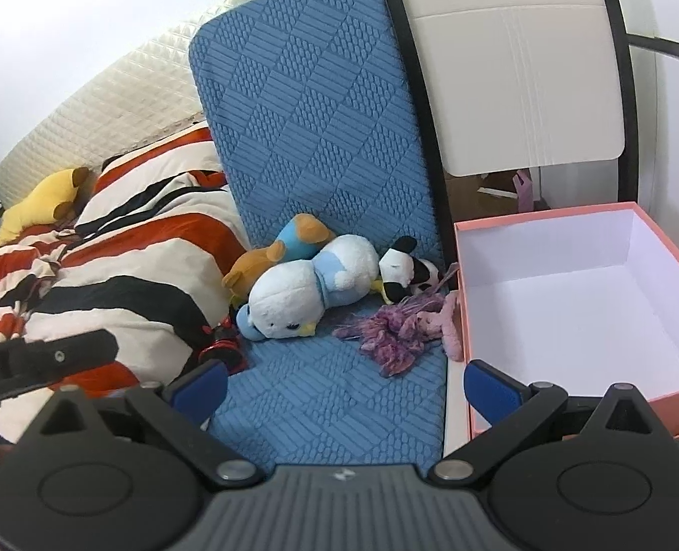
In the comparison between the spot at pixel [245, 45] and the spot at pixel [613, 407], the closer to the camera is the spot at pixel [613, 407].
The additional distance from the camera to the spot at pixel [58, 149], beyond the spot at pixel [274, 45], is 66.1 centimeters.
The estimated depth of the spot at pixel [146, 150] from the camera is 98.8 centimeters.
The spot at pixel [551, 403] appears at a camera distance of 7.5 centimeters.
In camera coordinates, the spot at pixel [298, 387] has a depth of 49.4 centimeters.
The distance of the spot at pixel [245, 45] from the spot at pixel [613, 407] is about 59.4 centimeters.
